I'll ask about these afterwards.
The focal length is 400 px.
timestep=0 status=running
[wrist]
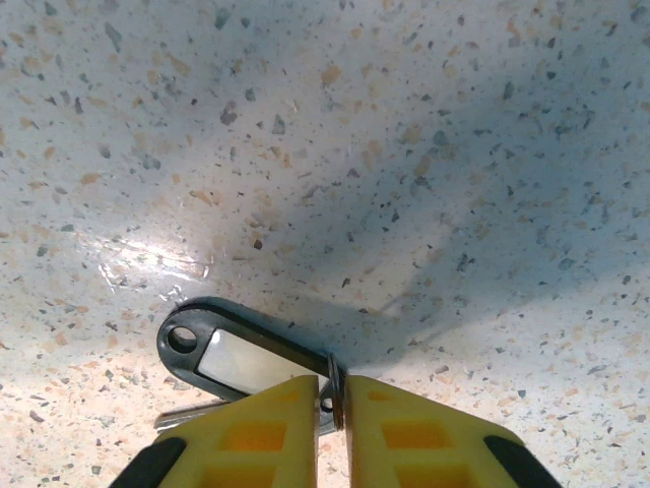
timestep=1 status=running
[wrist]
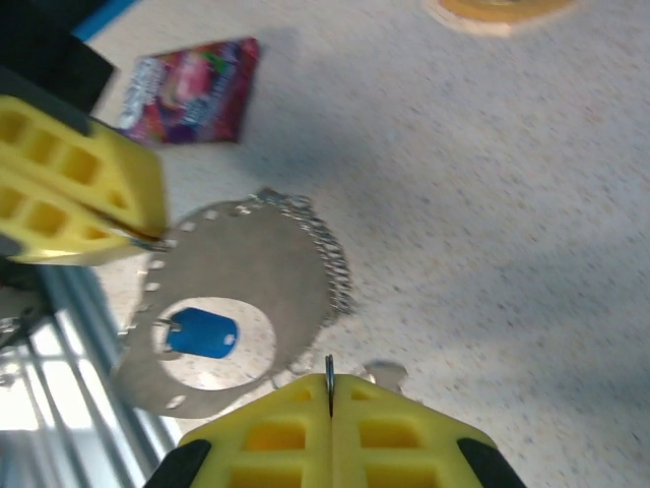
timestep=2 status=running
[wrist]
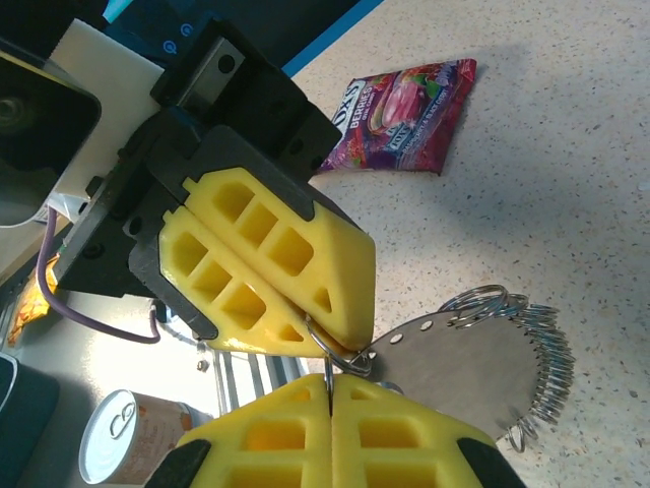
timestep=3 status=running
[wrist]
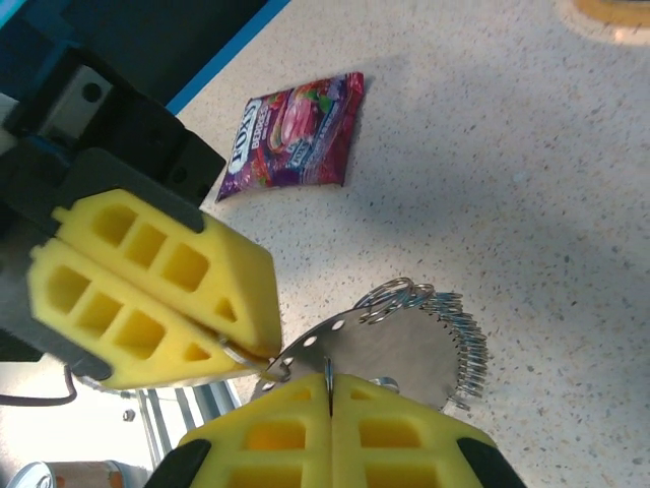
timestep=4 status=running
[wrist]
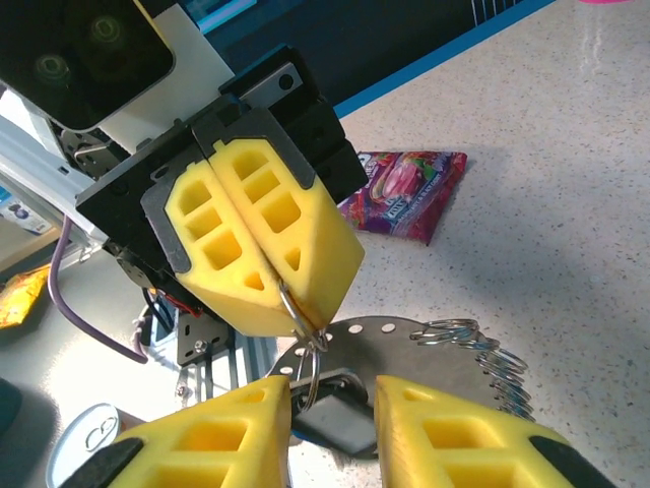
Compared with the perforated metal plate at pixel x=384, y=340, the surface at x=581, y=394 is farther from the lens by 16.1 cm.
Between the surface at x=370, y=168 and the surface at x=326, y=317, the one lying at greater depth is the surface at x=370, y=168.
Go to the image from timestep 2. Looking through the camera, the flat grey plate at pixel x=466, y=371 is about 13.7 cm away.
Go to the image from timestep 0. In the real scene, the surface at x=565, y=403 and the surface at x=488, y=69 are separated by 9.4 cm, point to point.
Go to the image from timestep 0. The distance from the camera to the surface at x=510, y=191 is 8.7 cm.
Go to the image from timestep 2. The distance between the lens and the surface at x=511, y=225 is 30.1 cm.
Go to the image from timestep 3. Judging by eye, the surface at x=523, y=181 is 28.9 cm from the camera.
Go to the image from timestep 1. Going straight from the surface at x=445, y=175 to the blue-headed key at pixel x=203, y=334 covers 21.9 cm.
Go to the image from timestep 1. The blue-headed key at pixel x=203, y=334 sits 19.5 cm from the camera.
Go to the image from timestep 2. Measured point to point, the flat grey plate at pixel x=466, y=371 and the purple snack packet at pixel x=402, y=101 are 31.4 cm apart.
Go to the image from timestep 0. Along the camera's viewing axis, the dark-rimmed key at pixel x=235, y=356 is 9.5 cm out.
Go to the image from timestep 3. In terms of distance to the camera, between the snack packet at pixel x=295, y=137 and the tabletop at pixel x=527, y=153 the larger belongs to the snack packet.
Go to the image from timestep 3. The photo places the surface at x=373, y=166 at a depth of 36.5 cm.
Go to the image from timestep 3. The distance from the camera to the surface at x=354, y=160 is 37.9 cm.
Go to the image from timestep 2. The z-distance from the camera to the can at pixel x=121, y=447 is 31.8 cm.
